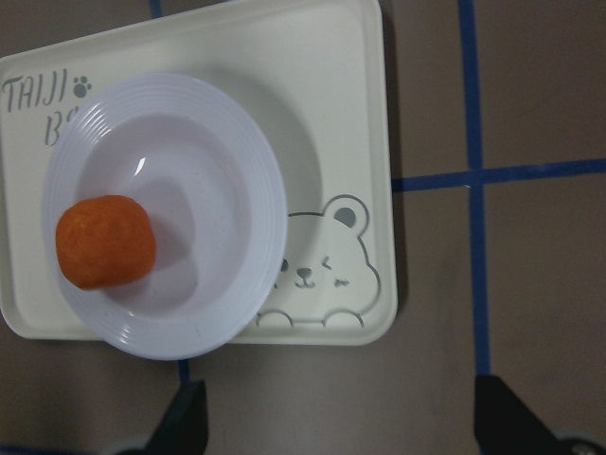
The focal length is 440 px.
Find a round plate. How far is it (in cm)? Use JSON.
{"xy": [165, 141], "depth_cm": 36.3}
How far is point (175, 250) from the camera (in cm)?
37.1
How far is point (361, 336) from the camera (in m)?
0.327
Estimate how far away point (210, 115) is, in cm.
33.3
